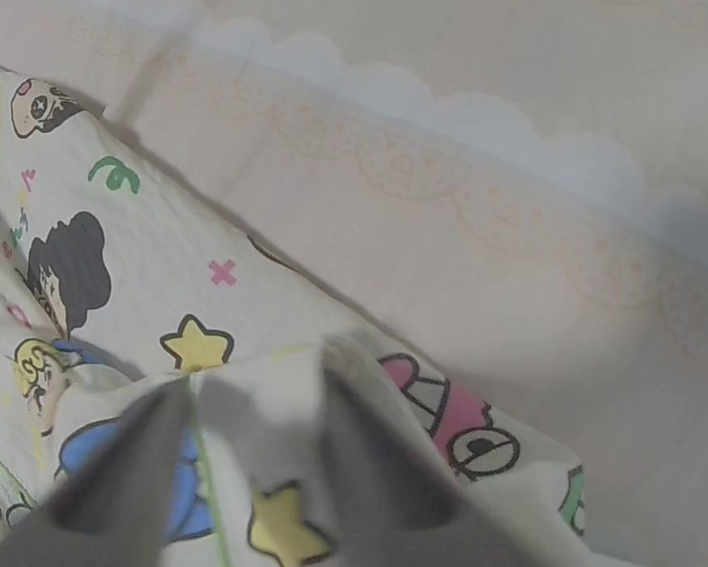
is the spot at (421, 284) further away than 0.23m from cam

no

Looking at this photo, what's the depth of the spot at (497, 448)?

about 0.100m

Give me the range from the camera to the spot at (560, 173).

about 0.100m

